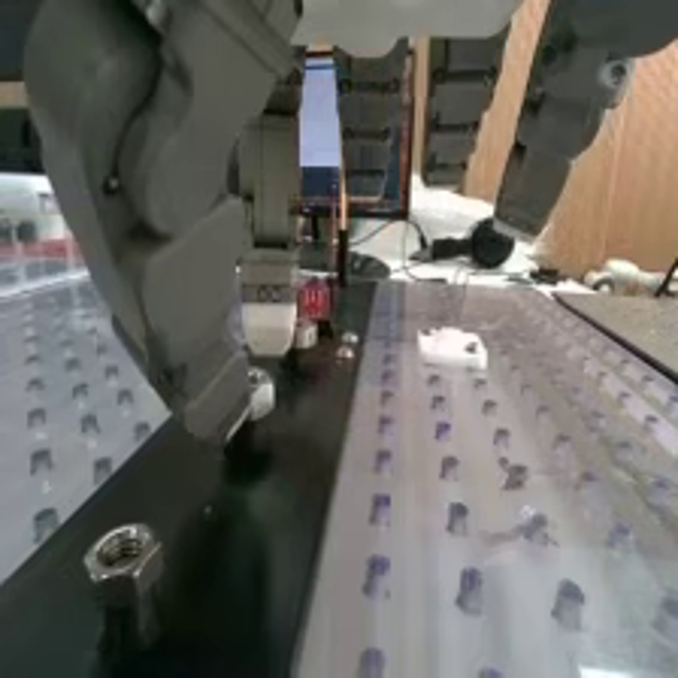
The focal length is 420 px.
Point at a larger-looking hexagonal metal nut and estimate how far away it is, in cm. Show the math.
Position in the image: (128, 561)
Edges: (113, 530), (141, 600)
Apparent span = √((141 − 113)² + (600 − 530)²) = 75 px
Real span ≈ 1.4 cm
Depth = focal length × real span ÷ apparent span = 420 × 1.4 ÷ 75 = 7.8 cm
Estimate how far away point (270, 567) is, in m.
0.10
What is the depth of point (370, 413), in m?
0.19
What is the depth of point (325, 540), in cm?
11.6
